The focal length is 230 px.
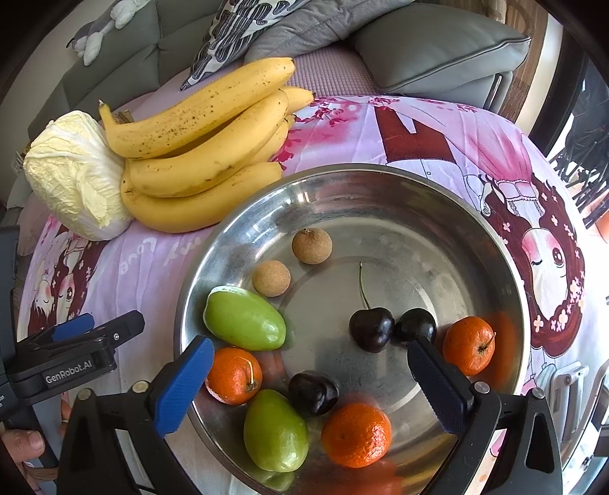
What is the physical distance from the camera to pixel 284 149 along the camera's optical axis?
0.229m

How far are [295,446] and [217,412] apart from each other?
5.7 cm

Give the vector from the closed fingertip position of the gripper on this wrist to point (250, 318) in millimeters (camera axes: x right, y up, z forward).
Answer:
(-35, 8, 2)

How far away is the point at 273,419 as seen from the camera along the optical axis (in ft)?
0.358

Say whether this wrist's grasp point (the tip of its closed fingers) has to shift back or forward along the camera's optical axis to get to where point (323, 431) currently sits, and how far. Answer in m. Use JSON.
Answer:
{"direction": "back", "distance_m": 0.018}

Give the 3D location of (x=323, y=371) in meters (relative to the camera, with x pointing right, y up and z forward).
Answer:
(0.010, -0.067, 0.143)

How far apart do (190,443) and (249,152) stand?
0.782 ft

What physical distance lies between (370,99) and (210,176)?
247 millimetres

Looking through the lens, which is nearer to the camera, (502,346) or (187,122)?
(502,346)

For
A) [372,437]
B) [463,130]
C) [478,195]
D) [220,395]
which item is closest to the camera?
[372,437]

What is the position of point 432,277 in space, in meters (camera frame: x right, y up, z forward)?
(0.091, -0.006, 0.154)

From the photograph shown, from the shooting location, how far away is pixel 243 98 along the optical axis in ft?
0.469

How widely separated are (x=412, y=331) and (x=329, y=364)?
5.7 centimetres

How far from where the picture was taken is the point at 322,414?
130mm

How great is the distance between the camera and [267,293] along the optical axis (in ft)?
0.491

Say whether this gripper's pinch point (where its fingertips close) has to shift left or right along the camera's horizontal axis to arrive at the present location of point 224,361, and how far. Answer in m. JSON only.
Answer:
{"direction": "left", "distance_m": 0.050}

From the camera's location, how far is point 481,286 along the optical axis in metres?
0.136

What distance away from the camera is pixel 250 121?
158mm

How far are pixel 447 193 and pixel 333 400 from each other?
157 mm

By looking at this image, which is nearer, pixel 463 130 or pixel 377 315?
pixel 377 315

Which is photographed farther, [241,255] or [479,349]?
[241,255]

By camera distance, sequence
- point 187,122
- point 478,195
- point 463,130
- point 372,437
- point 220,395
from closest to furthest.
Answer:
1. point 372,437
2. point 220,395
3. point 187,122
4. point 478,195
5. point 463,130

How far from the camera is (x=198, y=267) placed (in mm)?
147

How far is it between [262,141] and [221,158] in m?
0.038

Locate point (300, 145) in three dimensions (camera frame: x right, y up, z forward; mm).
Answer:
(-9, 132, 226)

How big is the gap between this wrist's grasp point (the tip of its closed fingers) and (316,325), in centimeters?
2.6

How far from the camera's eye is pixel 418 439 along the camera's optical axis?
11.3 cm
